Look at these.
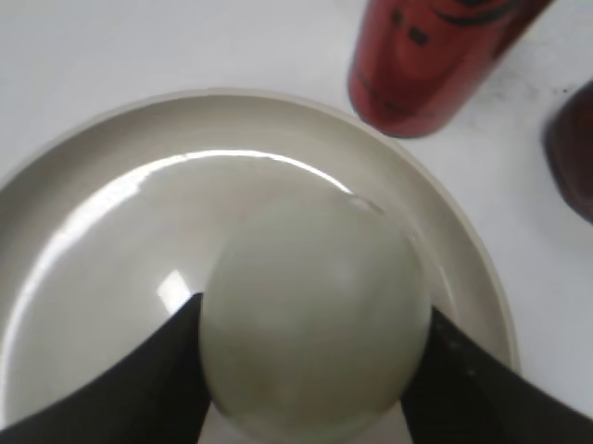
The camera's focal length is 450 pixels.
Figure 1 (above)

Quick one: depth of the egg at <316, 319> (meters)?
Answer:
0.089 m.
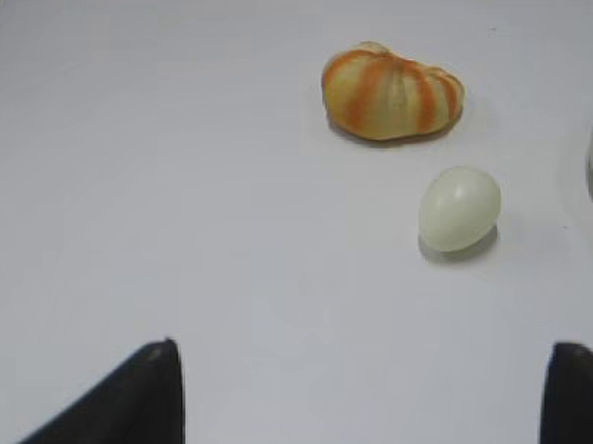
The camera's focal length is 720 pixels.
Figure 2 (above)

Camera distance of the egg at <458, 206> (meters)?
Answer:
0.433 m.
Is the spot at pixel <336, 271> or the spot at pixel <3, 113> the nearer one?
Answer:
The spot at pixel <336, 271>.
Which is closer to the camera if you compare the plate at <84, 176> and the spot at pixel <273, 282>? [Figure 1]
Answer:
The spot at pixel <273, 282>.
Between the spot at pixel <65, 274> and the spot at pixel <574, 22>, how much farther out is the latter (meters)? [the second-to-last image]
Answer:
0.048 m.
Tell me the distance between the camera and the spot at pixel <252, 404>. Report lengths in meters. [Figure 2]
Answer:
0.385 m.
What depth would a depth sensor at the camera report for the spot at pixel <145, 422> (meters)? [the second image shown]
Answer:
0.101 m.
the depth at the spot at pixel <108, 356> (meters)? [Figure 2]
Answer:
0.408 m.
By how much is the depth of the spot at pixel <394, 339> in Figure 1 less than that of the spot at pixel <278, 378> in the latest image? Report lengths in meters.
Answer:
0.302 m.
